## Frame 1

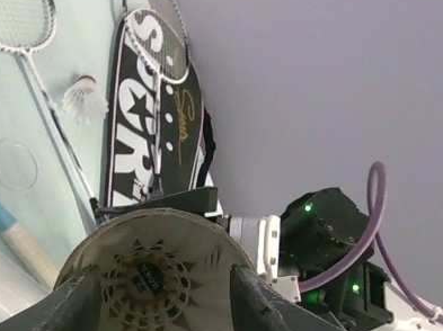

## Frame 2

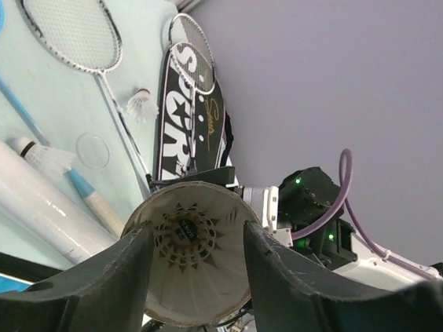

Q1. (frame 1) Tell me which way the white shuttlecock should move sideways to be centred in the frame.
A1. Right.

